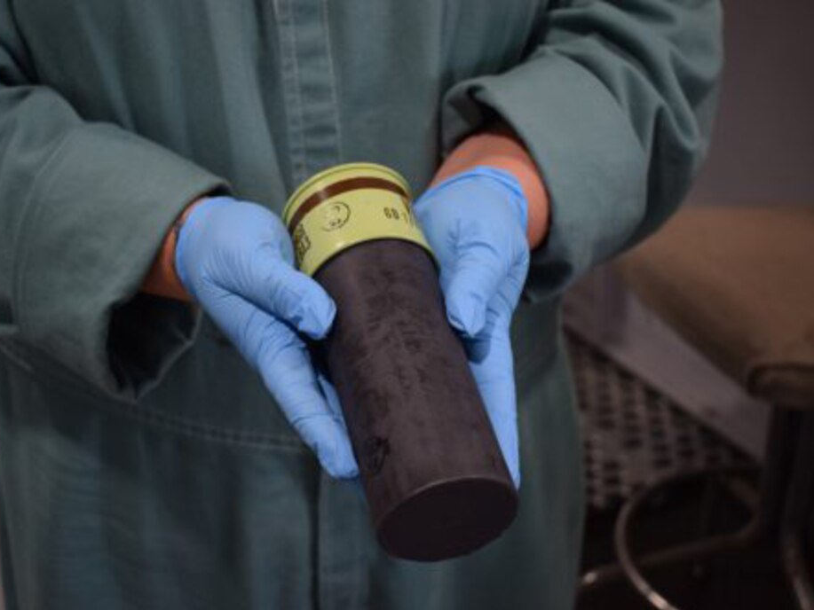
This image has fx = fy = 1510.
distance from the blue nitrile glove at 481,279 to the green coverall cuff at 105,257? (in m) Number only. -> 0.219
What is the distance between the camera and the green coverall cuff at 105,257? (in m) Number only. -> 0.881
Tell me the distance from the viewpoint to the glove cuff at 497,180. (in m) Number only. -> 0.926
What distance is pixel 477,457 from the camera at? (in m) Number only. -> 0.773
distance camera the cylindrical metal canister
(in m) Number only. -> 0.797
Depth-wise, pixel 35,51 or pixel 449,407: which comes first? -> pixel 449,407
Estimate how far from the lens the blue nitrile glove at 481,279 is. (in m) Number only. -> 0.858
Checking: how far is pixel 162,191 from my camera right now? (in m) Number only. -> 0.882
